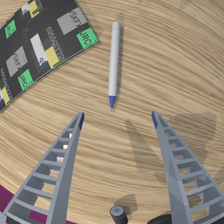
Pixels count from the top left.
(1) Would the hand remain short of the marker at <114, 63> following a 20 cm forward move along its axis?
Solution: No
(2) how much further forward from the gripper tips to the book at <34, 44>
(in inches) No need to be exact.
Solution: 4 in
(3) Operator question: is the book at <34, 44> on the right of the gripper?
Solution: No
